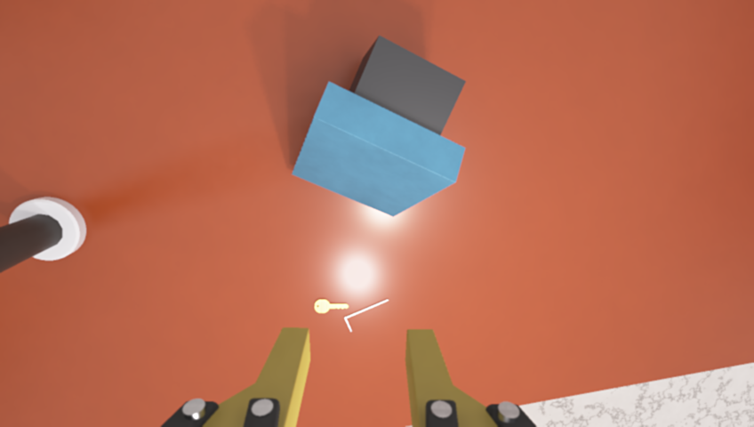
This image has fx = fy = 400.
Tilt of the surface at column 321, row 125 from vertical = 28°
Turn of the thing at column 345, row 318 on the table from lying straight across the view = 21°
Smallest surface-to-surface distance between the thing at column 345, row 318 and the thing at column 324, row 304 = 0.015 meters
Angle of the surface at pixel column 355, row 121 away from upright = 63°
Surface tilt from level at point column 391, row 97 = 0°
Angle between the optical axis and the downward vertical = 16°
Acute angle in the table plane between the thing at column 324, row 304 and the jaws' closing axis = 4°
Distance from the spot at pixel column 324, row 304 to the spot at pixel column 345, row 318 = 0.044 meters
